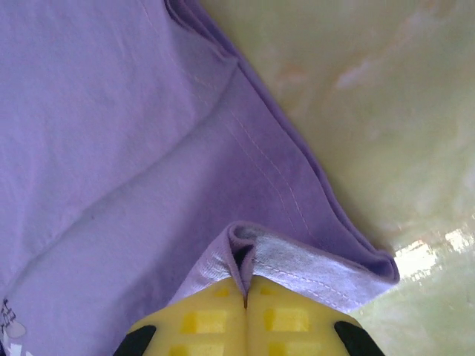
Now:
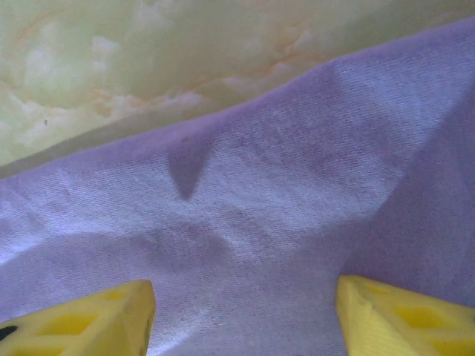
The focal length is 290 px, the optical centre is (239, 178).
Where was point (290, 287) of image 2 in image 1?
[80, 127]
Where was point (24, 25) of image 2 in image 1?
out of view
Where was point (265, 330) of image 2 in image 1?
[85, 160]
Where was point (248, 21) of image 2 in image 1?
out of view
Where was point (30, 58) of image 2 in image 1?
out of view
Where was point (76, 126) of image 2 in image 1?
out of view
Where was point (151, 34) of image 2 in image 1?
out of view
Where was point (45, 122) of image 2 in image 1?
out of view
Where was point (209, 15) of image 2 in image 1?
out of view
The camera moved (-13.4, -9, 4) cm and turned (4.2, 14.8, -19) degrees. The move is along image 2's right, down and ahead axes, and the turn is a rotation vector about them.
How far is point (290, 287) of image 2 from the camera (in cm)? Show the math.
Match in image 1: (80, 127)
Lens distortion: small
With the camera's turn undone = (80, 127) rotated by (-4.2, -14.8, 19) degrees = (-2, 70)
Shift in x = -2 - 290 = -292 px
Pixels from centre = -2 - 239 = -241 px
Depth = (focal length × move right - pixels from centre × move ahead) / shift = (290 × (-13.4) - (-241) × 4) / (-292) = (-3886 - (-964)) / (-292) = -2922 / (-292) = 10.0 cm
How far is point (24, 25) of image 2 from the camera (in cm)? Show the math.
Match in image 1: out of view, so can't triangulate
Depth by eye ≈ 10.6 cm
